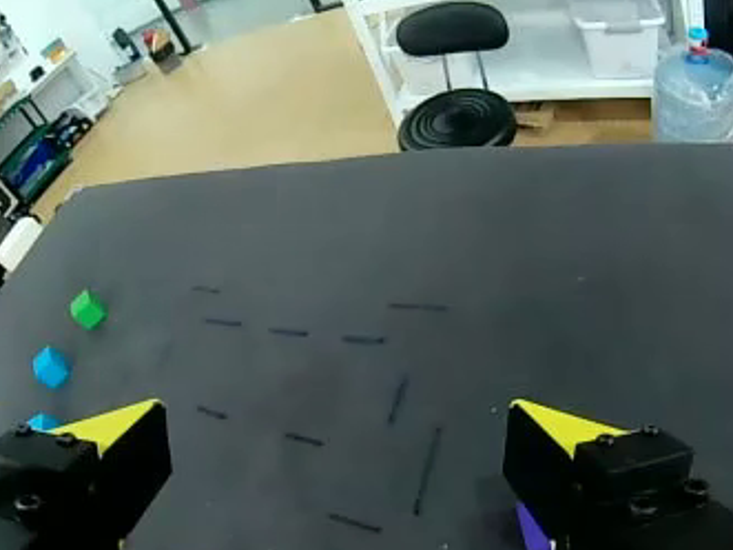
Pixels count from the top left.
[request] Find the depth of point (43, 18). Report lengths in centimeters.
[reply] 376.7
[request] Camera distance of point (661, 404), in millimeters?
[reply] 230
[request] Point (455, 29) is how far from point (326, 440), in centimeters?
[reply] 108.4
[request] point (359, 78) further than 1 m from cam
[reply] yes
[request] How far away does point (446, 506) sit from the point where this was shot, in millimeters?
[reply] 247
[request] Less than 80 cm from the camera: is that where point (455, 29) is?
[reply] no
